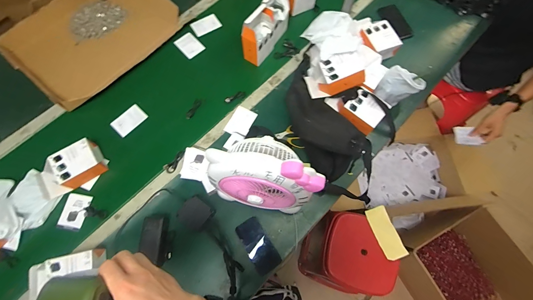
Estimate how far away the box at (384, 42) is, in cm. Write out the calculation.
Opposite edges: (368, 23), (392, 56)
Real span ≈ 14.4 cm
Apparent span = √((392 − 368)² + (56 − 23)²) = 41 px
Focal length ≈ 250 px
Distance = focal length × real span ÷ apparent span = 250 × 14.4 ÷ 41 = 87.8 cm
